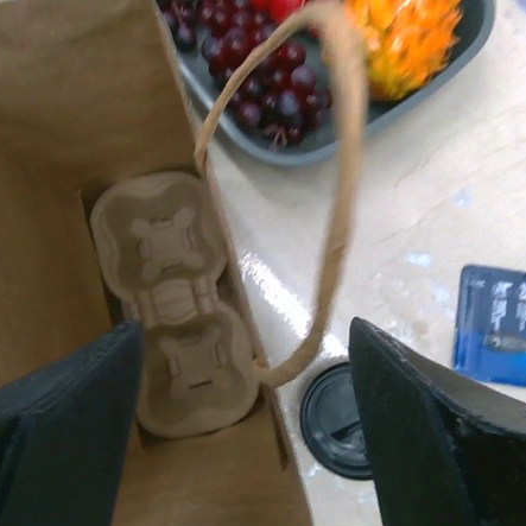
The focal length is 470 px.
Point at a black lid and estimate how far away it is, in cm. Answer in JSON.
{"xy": [330, 425], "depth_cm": 39.7}
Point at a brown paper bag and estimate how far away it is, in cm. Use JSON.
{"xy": [11, 116], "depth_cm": 23.7}
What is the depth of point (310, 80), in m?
0.36
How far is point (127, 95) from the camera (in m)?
0.25
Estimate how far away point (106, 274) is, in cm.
39.0
